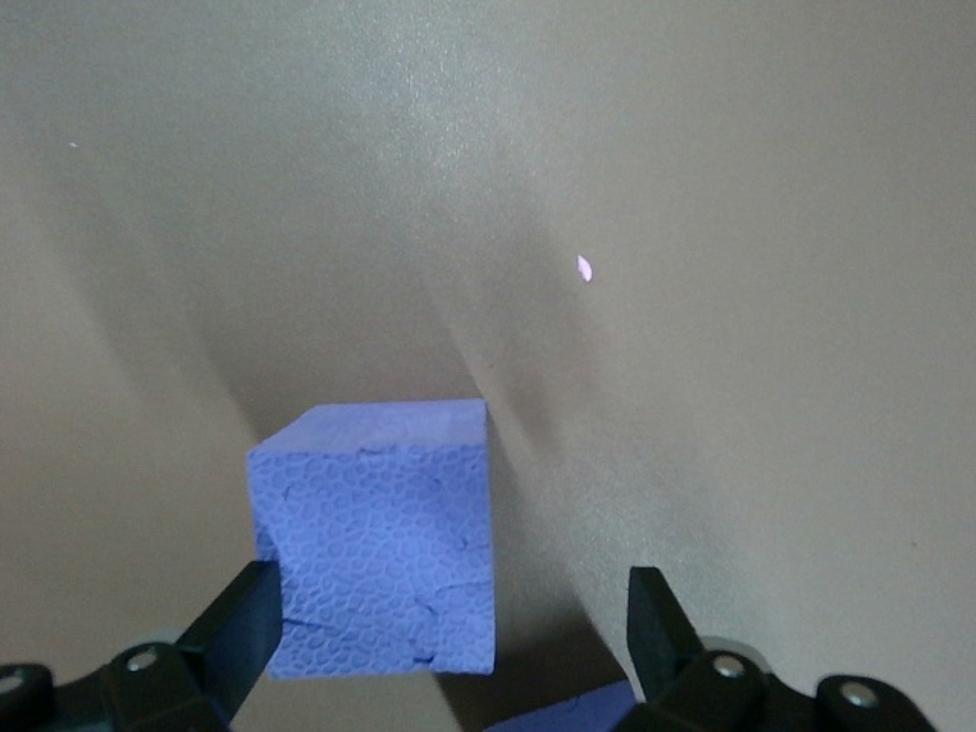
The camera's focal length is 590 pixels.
the purple block seen at (371, 491) offset left or right ... Left by 0.8 inches.
the purple block seen at (371, 491) distance to camera ... 5.7 inches.
